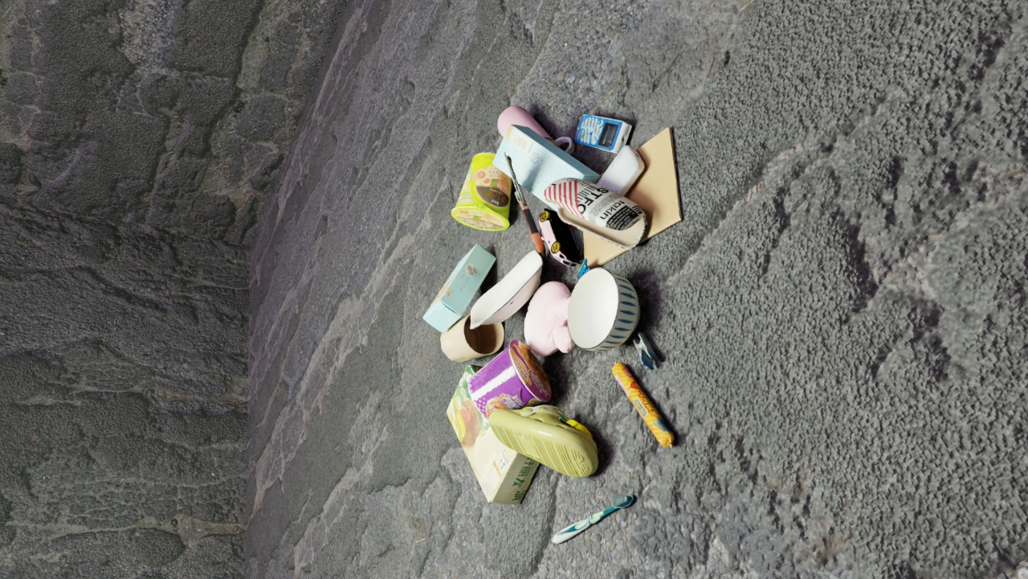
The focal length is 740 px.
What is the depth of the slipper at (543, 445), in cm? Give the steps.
Edges: (491, 412), (598, 464)
Physical span across the view ≈ 17.5 cm
Apparent span = √((598 − 491)² + (464 − 412)²) = 119 px
Distance from the camera = focal length × physical span ÷ apparent span = 740 × 17.5 ÷ 119 = 108.8 cm
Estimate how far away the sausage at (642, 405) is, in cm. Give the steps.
Edges: (615, 363), (670, 446)
Physical span across the view ≈ 13.3 cm
Apparent span = √((670 − 615)² + (446 − 363)²) = 100 px
Distance from the camera = focal length × physical span ÷ apparent span = 740 × 13.3 ÷ 100 = 98.4 cm
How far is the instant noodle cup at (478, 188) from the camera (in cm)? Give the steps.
Edges: (481, 152), (481, 230)
Physical span across the view ≈ 14.7 cm
Apparent span = 230 − 152 = 78 px
Distance from the camera = focal length × physical span ÷ apparent span = 740 × 14.7 ÷ 78 = 139.5 cm
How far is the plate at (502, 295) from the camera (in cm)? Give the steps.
Edges: (470, 329), (543, 262)
Physical span across the view ≈ 16.7 cm
Apparent span = √((543 − 470)² + (329 − 262)²) = 99 px
Distance from the camera = focal length × physical span ÷ apparent span = 740 × 16.7 ÷ 99 = 124.8 cm
